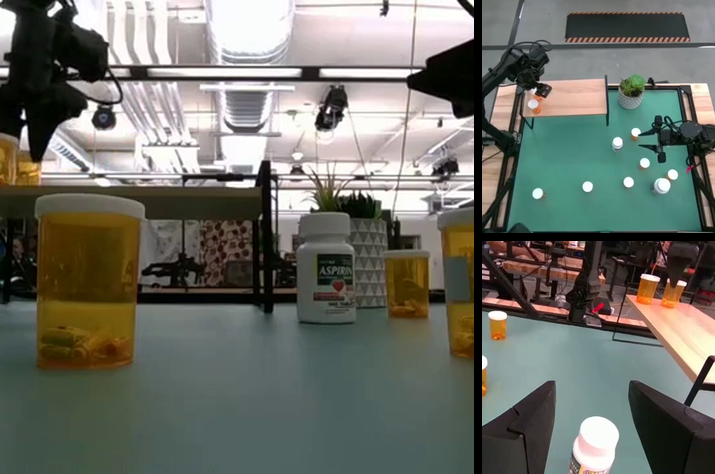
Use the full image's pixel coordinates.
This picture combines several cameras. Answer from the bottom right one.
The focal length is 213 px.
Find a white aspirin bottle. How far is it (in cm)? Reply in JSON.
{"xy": [594, 447], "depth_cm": 22.6}
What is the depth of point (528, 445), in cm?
6.2
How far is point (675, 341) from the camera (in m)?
0.36
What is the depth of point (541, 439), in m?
0.07
